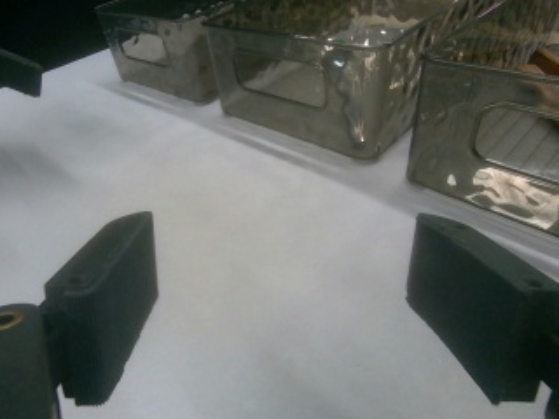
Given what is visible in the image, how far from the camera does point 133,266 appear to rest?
79mm

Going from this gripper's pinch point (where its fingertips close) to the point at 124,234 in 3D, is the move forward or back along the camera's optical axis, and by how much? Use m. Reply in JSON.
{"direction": "back", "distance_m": 0.032}

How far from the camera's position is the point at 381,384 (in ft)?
0.491

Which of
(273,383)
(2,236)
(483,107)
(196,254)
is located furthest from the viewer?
(2,236)

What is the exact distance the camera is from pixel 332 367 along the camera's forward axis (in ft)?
0.511

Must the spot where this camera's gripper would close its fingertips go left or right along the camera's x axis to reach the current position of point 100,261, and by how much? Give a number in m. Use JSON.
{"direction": "left", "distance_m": 0.034}

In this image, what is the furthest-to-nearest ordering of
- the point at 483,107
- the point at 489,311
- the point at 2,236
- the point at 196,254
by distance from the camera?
the point at 2,236 > the point at 196,254 > the point at 483,107 > the point at 489,311

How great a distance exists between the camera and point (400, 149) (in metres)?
0.268

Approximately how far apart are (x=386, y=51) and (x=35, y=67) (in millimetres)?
242

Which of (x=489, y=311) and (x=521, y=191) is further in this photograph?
(x=521, y=191)

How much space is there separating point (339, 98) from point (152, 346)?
176mm

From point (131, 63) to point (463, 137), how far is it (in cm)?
33.3

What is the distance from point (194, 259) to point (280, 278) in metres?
0.049

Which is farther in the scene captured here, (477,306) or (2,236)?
(2,236)

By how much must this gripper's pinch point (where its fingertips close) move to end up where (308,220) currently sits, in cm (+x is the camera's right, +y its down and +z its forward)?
(1.7, 0.0, 11.0)

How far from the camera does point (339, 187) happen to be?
243 millimetres

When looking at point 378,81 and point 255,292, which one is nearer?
point 255,292

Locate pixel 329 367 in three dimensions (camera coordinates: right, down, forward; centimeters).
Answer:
(2.0, 6.4, 15.6)

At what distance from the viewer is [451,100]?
0.192 m

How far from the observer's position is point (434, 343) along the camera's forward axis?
0.530ft

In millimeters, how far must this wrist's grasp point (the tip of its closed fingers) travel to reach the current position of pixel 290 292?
80

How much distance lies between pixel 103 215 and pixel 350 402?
18.5 centimetres

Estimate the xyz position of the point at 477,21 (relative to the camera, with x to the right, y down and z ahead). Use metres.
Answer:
(0.112, -0.107, 0.224)

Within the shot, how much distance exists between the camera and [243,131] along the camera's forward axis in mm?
307

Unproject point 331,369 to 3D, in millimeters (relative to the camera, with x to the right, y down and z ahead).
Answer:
(21, 65, 155)

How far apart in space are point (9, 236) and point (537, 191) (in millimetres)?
301

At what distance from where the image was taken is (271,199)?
24.0 centimetres
